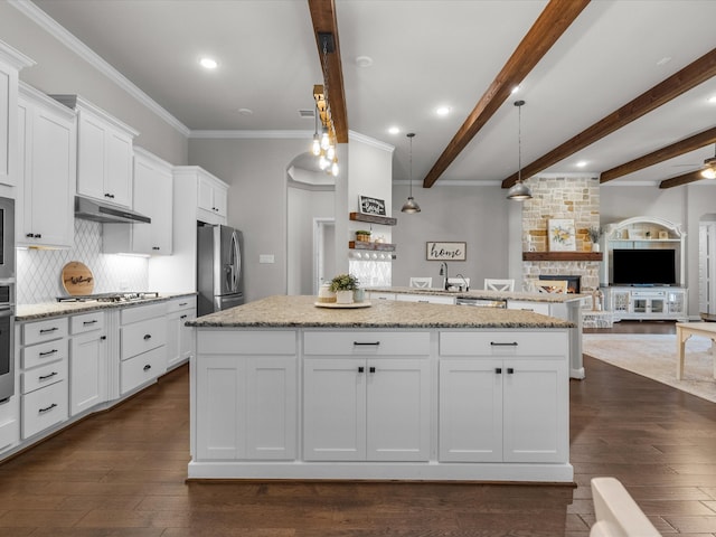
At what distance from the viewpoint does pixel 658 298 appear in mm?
8430

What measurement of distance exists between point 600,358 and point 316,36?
16.3 feet

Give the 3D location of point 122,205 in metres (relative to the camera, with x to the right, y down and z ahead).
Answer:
(-2.26, -0.61, 3.76)

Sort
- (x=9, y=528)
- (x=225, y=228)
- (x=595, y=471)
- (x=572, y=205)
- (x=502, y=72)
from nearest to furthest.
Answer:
1. (x=9, y=528)
2. (x=595, y=471)
3. (x=502, y=72)
4. (x=225, y=228)
5. (x=572, y=205)

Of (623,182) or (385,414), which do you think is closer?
(385,414)

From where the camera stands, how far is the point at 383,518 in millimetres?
1786

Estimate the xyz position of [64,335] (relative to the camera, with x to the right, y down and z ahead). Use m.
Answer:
(-2.02, 0.46, 2.70)

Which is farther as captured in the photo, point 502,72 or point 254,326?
point 502,72

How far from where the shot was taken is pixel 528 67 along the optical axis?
3.62 m

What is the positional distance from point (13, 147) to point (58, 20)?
1642 mm

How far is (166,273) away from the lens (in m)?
4.79

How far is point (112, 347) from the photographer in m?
3.20

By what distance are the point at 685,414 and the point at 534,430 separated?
6.43 ft

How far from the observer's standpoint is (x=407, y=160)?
289 inches

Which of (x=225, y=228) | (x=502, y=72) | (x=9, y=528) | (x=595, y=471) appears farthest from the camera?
(x=225, y=228)

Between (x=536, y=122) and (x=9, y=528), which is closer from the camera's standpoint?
(x=9, y=528)

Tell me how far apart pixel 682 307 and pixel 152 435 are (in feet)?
33.5

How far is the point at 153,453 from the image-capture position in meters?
2.41

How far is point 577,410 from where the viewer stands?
10.4ft

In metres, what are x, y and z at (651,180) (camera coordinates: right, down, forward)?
(6.59, -1.97, 8.77)

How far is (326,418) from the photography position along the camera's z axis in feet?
6.84

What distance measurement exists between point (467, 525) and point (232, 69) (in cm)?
430

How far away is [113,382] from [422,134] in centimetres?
503
